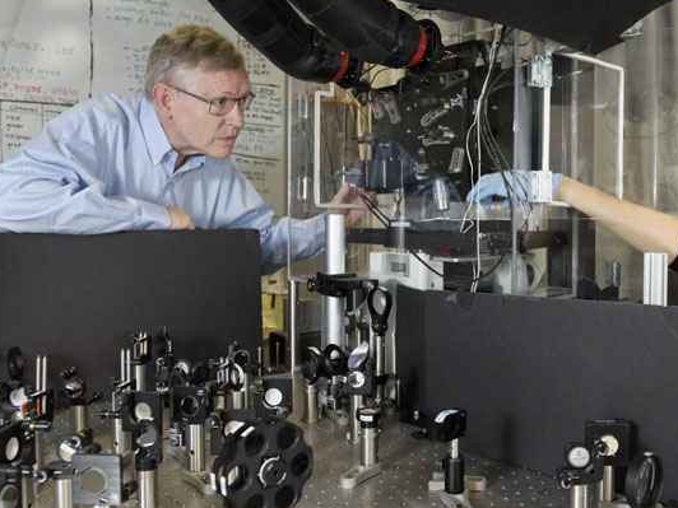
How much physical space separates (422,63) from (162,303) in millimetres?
872

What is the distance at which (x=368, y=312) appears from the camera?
156 cm

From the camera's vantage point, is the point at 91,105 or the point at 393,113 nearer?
the point at 393,113

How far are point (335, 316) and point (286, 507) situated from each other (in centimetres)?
78

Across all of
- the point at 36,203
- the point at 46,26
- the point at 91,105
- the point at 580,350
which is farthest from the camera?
the point at 46,26

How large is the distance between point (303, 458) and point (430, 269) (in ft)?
2.20

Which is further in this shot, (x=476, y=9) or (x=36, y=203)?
(x=36, y=203)

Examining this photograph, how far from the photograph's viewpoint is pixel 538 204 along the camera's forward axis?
4.58 ft

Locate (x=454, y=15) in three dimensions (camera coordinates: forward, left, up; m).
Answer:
(1.50, -0.25, 0.52)

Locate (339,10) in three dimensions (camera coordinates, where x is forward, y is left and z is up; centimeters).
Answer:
(127, 0, 45)

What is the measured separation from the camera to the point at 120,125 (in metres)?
2.09

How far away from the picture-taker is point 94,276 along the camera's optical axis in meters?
1.70

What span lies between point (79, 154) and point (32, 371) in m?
0.65

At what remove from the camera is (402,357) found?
155 centimetres

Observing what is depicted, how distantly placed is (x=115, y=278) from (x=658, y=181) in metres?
1.33

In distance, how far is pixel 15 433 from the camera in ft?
3.17

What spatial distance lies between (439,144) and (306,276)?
565mm

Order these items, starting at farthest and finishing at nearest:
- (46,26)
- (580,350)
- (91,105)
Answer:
(46,26) > (91,105) > (580,350)

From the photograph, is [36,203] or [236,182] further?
[236,182]

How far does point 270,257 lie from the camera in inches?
87.8

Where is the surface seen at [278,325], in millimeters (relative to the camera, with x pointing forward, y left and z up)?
(2512, 215, -256)

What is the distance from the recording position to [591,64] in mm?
1473

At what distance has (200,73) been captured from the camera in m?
2.14
